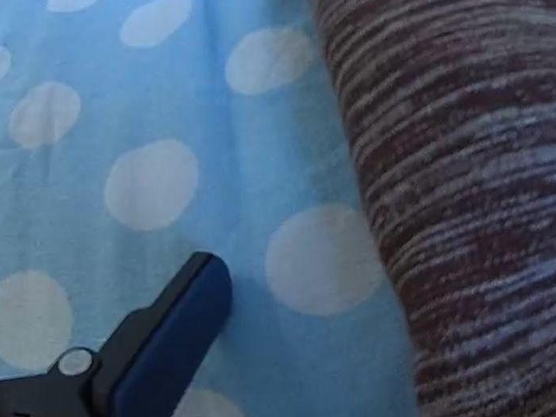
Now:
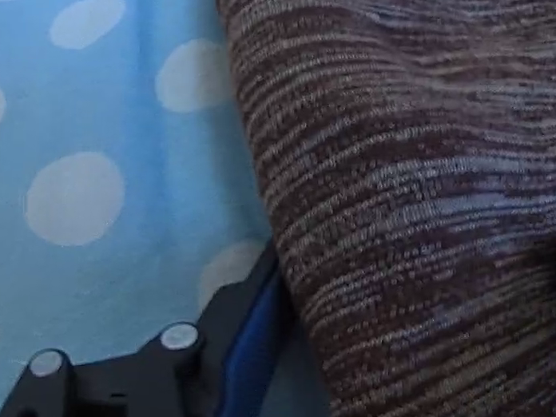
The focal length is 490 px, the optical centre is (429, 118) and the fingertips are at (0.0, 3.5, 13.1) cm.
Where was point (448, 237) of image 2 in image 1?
[546, 186]
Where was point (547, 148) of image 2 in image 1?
out of view
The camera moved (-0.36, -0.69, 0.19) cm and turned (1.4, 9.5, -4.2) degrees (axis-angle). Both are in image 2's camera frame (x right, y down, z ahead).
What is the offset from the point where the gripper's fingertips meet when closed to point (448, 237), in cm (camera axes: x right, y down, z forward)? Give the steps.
In image 1: (546, 186)
Lens distortion: small
Without the rotation = (546, 186) rotated by (-1.4, -9.5, 4.2) degrees = (457, 202)
Shift in y = 202 - 237 = -35 px
Pixels from centre = 202 - 118 = 84 px
Depth = (focal length × move down - pixels from centre × move ahead) / shift = (490 × (-0.69) - 84 × 0.19) / (-35) = (-338.1 - 15.96) / (-35) = -354.06 / (-35) = 10.1 cm
Right of the camera = (x - centre x) × depth / focal length = (448 - 429) × 10.1 / 490 = 0.4 cm
Down from the camera = (y - centre y) × depth / focal length = (237 - 118) × 10.1 / 490 = 2.5 cm
Offset = (right, down, depth) - fingertips = (0.4, 2.5, 10.1) - (0.0, 3.5, 13.1) = (0.4, -1.0, -3.0) cm
Is that point where the fingertips would close? maybe
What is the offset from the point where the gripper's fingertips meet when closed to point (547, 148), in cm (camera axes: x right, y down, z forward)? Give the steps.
In image 1: out of view, so can't triangulate
Estimated depth ≈ 12.9 cm
Right of the camera = (x - centre x) × depth / focal length = (547 - 429) × 12.9 / 490 = 3.1 cm
Down from the camera = (y - centre y) × depth / focal length = (148 - 118) × 12.9 / 490 = 0.8 cm
Offset = (right, down, depth) - fingertips = (3.1, 0.8, 12.9) - (0.0, 3.5, 13.1) = (3.1, -2.7, -0.2) cm
Is that point where the fingertips would close? no
